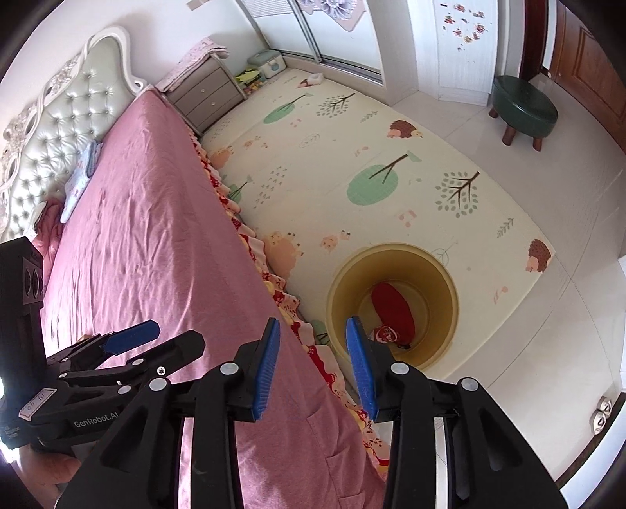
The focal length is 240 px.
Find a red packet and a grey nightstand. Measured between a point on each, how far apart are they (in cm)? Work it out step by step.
Red packet: at (393, 309), depth: about 67.6 cm
Grey nightstand: at (205, 93), depth: about 115.8 cm
Difference across the image: about 154.0 cm
Depth difference = 115.8 - 67.6 = 48.2 cm
Total distance = sqrt(difference across the image^2 + depth difference^2) = sqrt(154.0^2 + 48.2^2) = 161.4 cm
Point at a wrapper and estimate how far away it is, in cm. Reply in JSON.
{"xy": [385, 334], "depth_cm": 65.8}
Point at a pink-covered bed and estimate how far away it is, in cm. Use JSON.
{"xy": [148, 243], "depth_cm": 40.1}
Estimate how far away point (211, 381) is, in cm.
6.6
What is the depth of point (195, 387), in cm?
6.5
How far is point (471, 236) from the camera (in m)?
0.674
